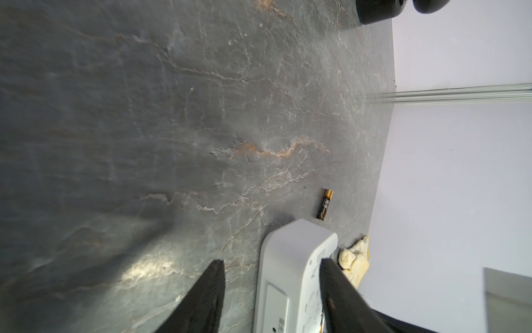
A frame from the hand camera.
To get the loose battery onto the alarm, is the required image direction down or up?

down

Seen from the camera, does the loose battery appear farther or closer than the alarm?

farther

with the gripper stationary, does the alarm need to move left to line up with it?

yep

What's the horizontal direction, as seen in this image, that the loose battery should be moved to line up with the gripper?

left

